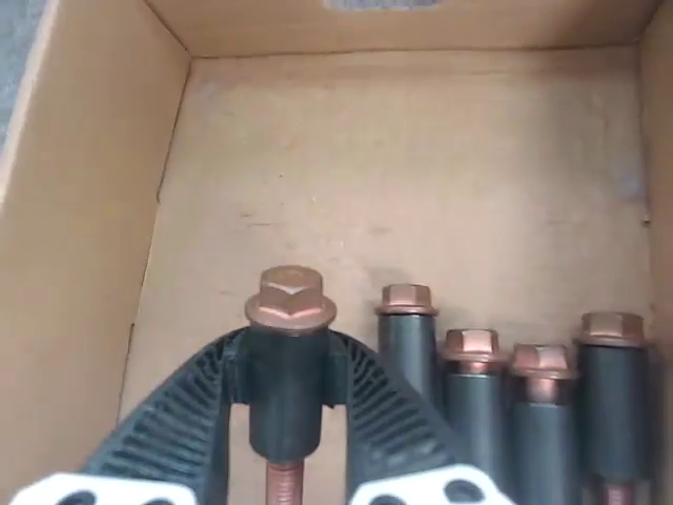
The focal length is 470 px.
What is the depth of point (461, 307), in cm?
16.8
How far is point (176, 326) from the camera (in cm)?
19.3
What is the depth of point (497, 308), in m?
0.165
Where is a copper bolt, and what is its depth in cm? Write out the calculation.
Location: (401, 299)
Endpoints: (382, 298), (431, 300)
Apparent size = √((431 − 382)² + (300 − 298)²) = 49 px
True size ≈ 1.6 cm
Distance from the camera = focal length × true size ÷ apparent size = 470 × 1.6 ÷ 49 = 15.3 cm
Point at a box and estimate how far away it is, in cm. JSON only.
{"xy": [473, 149], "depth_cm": 18.2}
